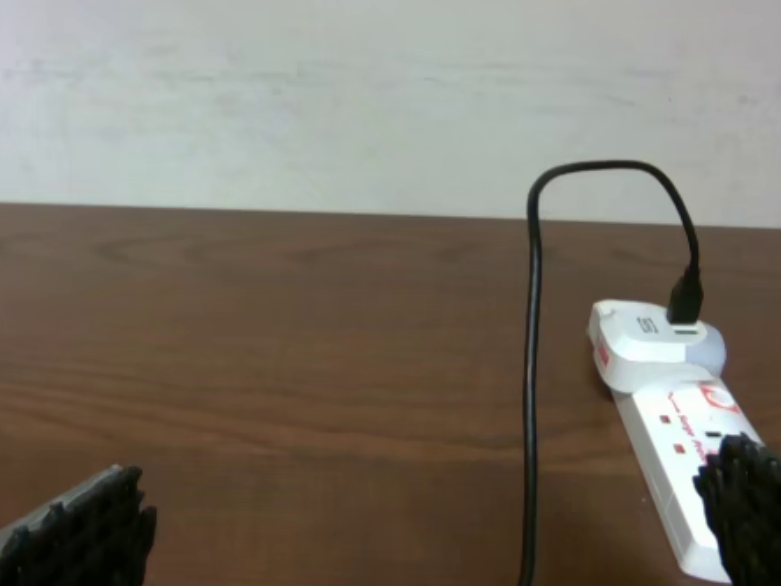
Question: How far are the gripper fingertips from the strip near (674, 444)? Reply in plain English.
Answer: About 25.2 cm straight-line.

